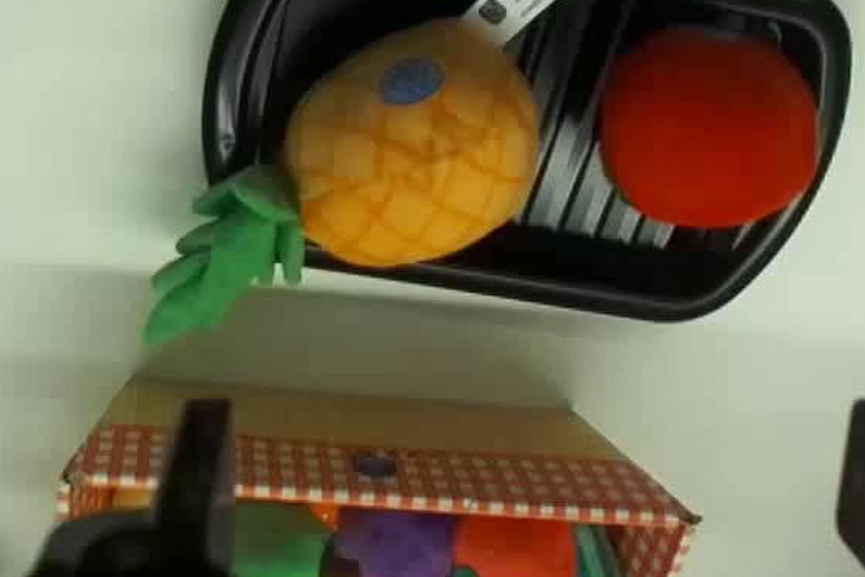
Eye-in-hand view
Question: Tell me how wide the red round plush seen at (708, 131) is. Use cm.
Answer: 8.0 cm

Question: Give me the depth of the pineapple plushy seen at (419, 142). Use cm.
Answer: 40.5 cm

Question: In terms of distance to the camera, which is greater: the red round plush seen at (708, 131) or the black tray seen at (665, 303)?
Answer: the black tray

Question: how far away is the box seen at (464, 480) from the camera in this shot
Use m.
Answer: 0.476 m

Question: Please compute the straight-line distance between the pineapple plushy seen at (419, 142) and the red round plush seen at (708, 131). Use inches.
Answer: 4.2 in

